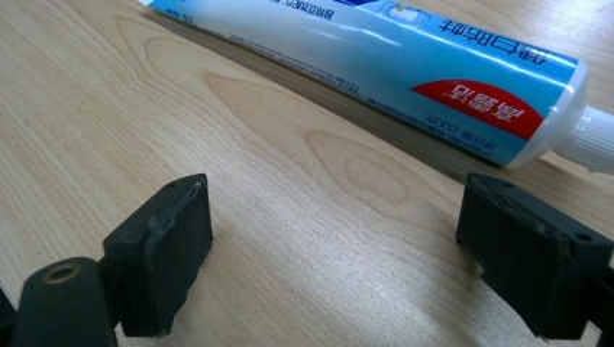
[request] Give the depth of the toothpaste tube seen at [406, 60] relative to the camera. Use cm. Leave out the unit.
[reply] 10.5
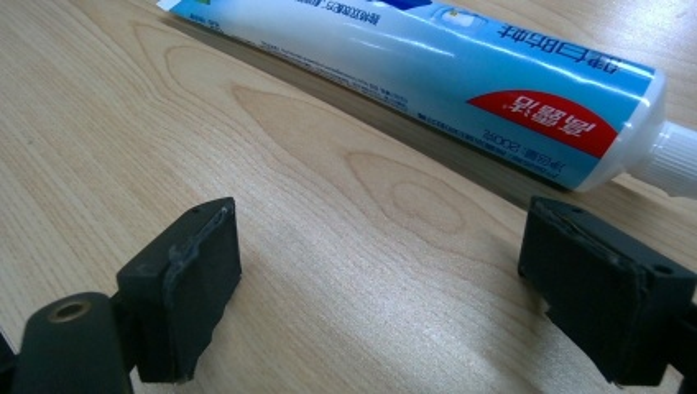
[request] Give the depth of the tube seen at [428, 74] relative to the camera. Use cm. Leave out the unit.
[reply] 11.0
